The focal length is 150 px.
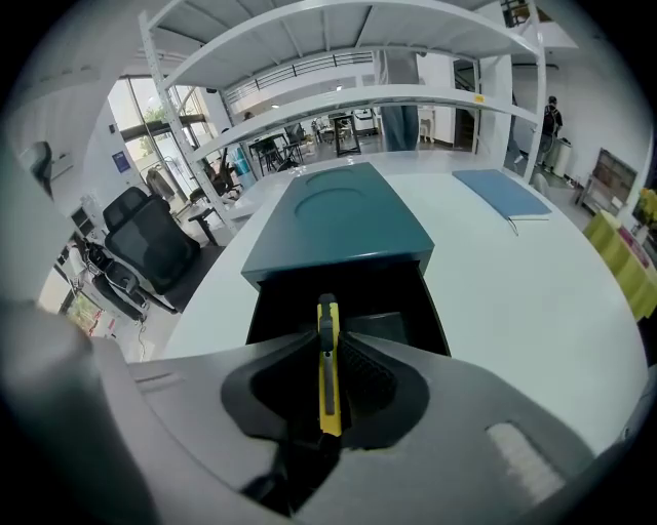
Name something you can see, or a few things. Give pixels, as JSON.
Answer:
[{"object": "slim yellow cutter", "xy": [329, 405]}, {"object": "blue sign", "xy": [122, 160]}]

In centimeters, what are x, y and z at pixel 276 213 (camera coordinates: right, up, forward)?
(-6.2, 5.1, 17.7)

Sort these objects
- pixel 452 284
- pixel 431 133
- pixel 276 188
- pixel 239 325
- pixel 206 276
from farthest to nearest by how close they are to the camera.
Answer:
pixel 431 133 > pixel 276 188 > pixel 206 276 > pixel 239 325 > pixel 452 284

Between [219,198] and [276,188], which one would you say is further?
[276,188]

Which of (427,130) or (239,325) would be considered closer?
(239,325)

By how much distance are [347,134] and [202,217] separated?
14.031ft

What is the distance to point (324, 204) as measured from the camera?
16.6 centimetres

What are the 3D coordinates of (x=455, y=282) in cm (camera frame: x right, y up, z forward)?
(13.6, -2.8, 13.7)

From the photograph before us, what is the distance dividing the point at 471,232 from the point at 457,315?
0.139 meters

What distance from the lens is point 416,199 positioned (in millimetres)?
256

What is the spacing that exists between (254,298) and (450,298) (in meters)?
0.224

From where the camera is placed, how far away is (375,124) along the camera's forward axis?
3.925 metres

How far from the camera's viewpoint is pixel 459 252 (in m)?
0.159

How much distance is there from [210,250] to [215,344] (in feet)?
3.604

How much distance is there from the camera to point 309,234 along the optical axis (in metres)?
0.133

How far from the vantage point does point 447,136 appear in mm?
2077

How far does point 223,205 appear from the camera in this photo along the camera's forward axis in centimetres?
74.1

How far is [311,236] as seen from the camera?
13.1 centimetres
